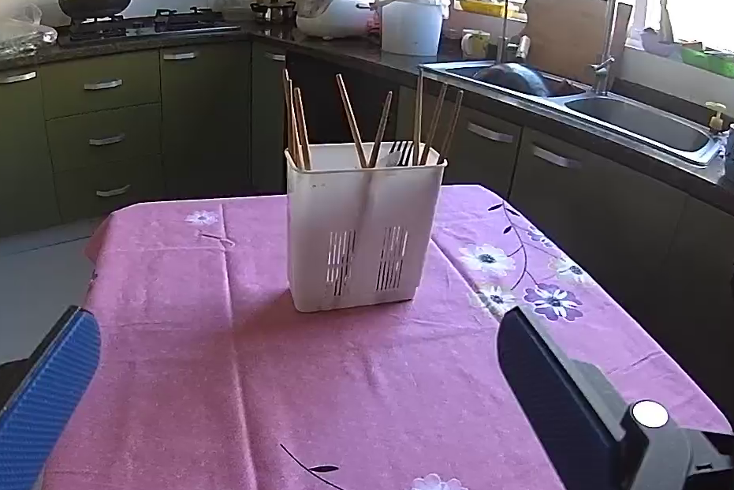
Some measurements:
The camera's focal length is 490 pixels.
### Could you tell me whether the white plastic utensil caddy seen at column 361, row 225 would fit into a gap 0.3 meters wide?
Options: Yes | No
Yes

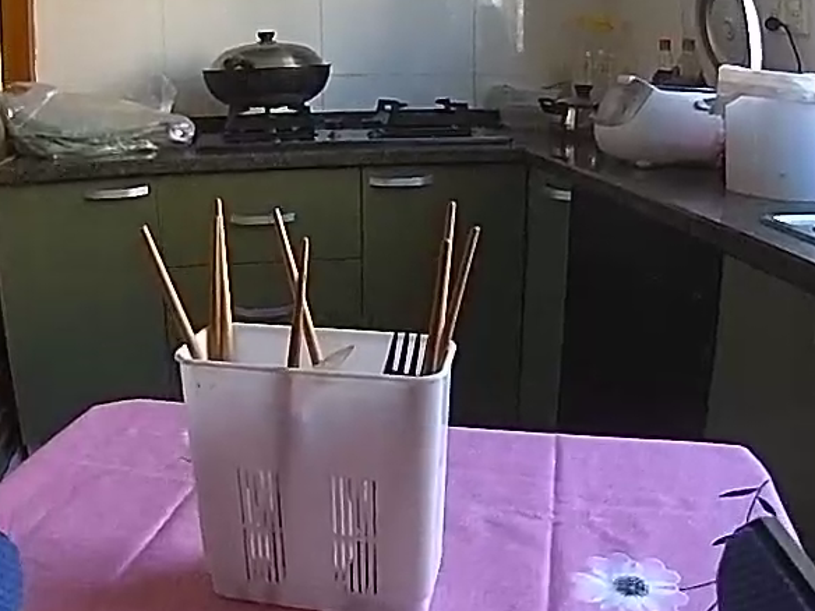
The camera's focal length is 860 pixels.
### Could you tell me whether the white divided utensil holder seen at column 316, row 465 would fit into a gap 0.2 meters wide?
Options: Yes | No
Yes

